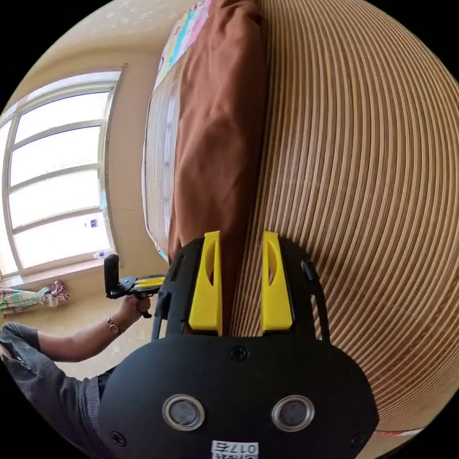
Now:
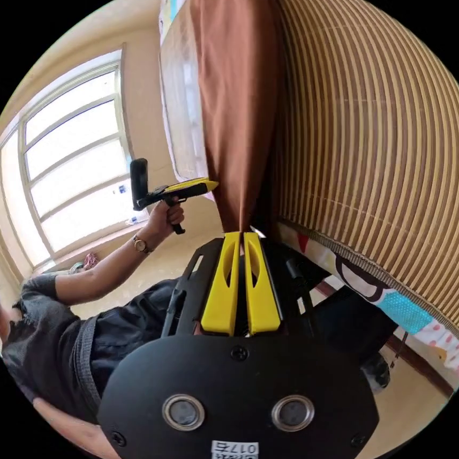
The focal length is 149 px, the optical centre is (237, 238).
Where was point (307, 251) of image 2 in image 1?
hidden
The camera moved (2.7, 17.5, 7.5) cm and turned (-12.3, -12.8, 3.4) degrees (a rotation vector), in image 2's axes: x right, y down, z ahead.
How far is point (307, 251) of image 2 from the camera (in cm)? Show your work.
In image 1: hidden, so can't triangulate
Depth by eye ≈ 20.5 cm
